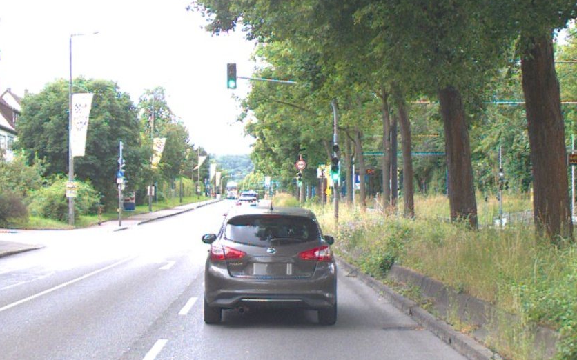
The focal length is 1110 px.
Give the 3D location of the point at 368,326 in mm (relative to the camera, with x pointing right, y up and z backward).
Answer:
(1083, -1890, -15027)

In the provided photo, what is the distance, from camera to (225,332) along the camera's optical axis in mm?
13933

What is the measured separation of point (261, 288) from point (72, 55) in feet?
180

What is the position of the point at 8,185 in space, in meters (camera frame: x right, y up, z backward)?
(-17.82, -0.30, -71.00)

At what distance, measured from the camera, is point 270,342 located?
12711 millimetres

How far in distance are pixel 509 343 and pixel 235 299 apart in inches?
168

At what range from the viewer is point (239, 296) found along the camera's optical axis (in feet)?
45.4

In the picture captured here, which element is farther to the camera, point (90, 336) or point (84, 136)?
point (84, 136)

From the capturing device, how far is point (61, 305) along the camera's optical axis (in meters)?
17.2

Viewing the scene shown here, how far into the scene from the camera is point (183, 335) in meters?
13.3

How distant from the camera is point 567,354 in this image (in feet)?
29.9

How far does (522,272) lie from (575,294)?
2.98m

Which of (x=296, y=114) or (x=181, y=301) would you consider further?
(x=296, y=114)

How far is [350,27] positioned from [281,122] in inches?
1245

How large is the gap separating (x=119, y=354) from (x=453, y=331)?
155 inches

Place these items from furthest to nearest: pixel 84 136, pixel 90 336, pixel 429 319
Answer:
pixel 84 136 > pixel 429 319 > pixel 90 336

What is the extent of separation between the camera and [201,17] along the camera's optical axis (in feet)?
60.4

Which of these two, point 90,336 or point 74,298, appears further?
point 74,298

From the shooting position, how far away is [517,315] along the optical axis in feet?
38.1

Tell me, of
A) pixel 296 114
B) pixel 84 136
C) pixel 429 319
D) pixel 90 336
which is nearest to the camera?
pixel 90 336

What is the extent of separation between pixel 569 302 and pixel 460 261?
16.8 ft

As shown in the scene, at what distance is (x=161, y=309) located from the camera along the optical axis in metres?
16.6

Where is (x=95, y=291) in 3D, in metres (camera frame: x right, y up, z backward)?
(-3.45, -1.90, -19.95)
